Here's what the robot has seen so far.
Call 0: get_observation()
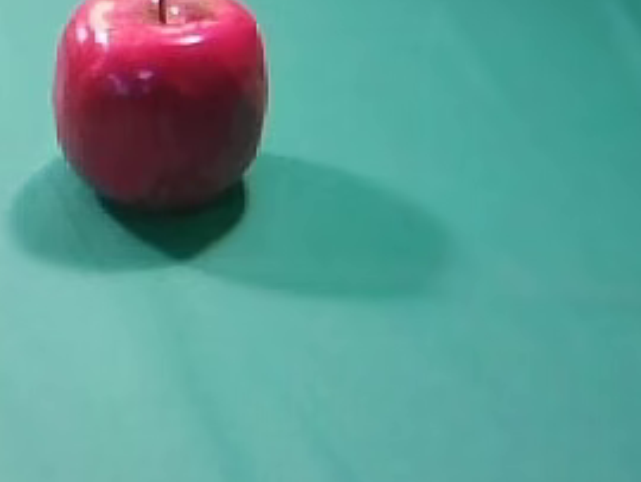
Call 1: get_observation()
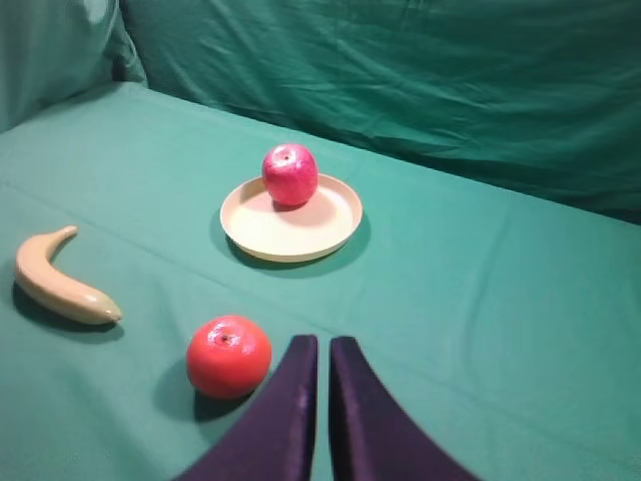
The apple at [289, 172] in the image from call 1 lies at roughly 0.640 metres from the camera.
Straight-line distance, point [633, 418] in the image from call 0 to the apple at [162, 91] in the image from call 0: 0.174 metres.
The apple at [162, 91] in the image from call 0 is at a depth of 0.377 metres.
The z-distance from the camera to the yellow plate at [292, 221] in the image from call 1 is 0.655 metres.
